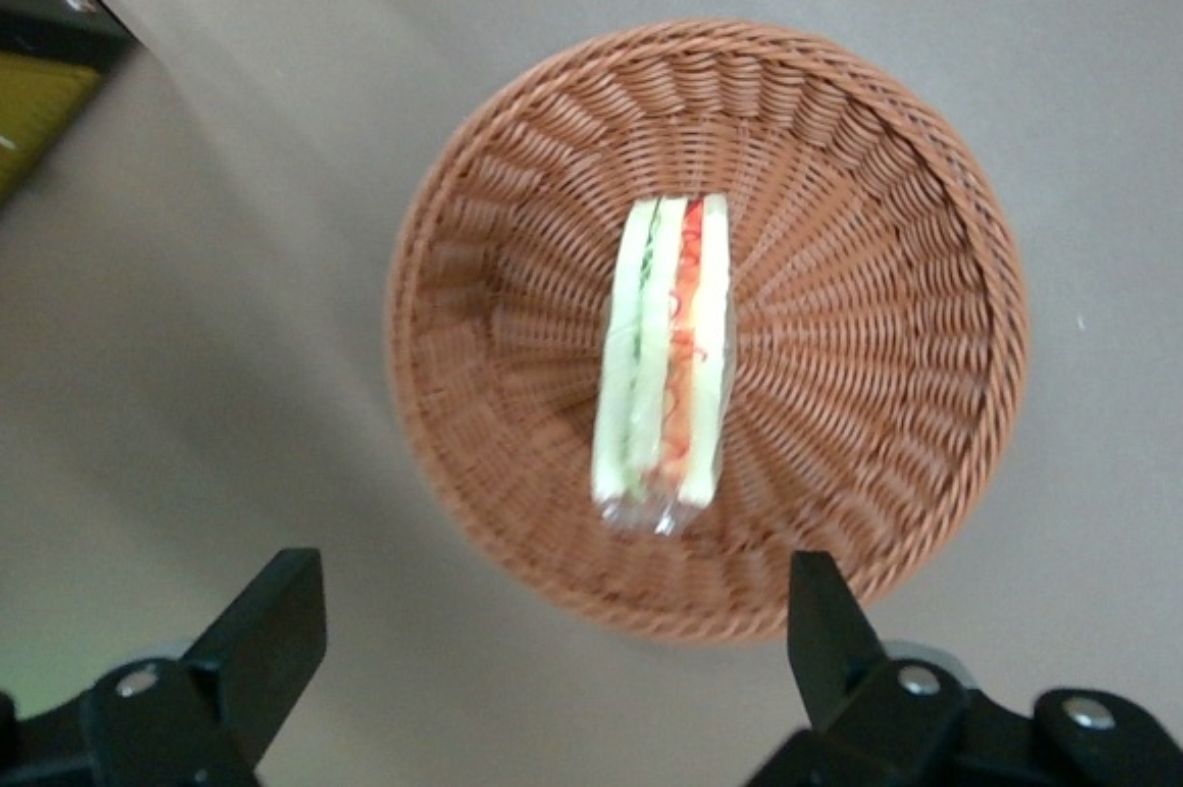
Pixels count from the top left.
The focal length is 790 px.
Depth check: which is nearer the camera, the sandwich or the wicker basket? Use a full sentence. In the comparison between the sandwich and the wicker basket, the closer to the camera is the sandwich.
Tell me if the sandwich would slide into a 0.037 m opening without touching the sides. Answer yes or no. no
